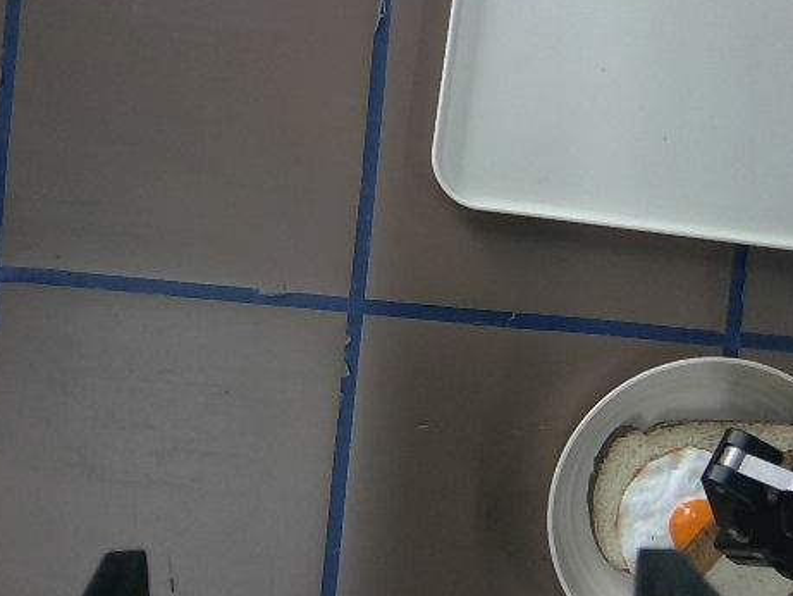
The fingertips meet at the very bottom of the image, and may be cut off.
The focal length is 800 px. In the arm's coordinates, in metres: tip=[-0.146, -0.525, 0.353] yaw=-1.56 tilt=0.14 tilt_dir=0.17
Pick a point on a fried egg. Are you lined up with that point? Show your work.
Fried egg: at (664, 512)
Going straight down, the gripper lands at: (360, 388)
Gap right in the picture ≈ 0.183 m
Gap up in the picture ≈ -0.076 m
Picture right, in the arm's axes = (cos(yaw), sin(yaw)) = (cos(-1.56), sin(-1.56)) = (0.011, -1.000)
Picture up, in the arm's axes = (-sin(yaw), cos(yaw)) = (1.000, 0.011)
Move = gap right · picture right + gap up · picture up = 0.183 · (0.011, -1.000) + (-0.076) · (1.000, 0.011) = (-0.074, -0.184) m
New position = tip + move = (-0.146, -0.525) + (-0.074, -0.184) = (-0.220, -0.709) m
Length of the move = √((-0.074)² + (-0.184)²) = 0.198 m
Lined up (within 0.02 m)? 0.198 ≥ 0.02, so no
